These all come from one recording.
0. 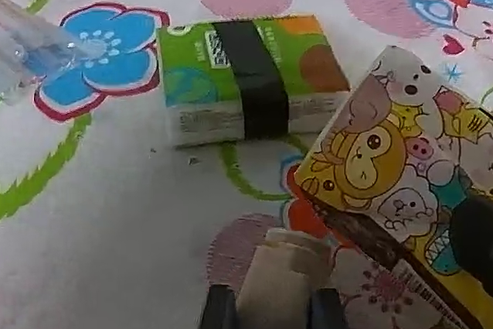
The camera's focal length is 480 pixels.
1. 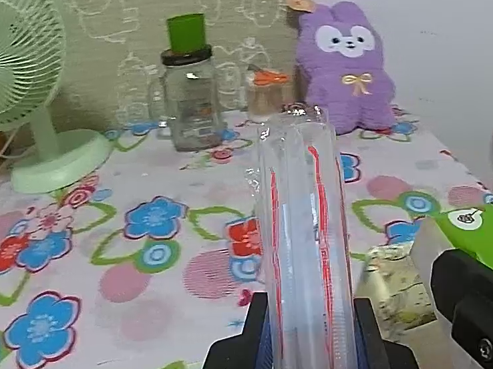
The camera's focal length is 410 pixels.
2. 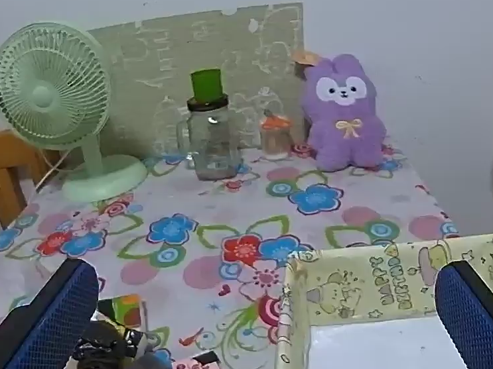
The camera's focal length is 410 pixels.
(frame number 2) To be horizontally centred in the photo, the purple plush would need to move left.
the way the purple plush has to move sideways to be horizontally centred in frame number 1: left.
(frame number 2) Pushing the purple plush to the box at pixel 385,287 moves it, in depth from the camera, closer
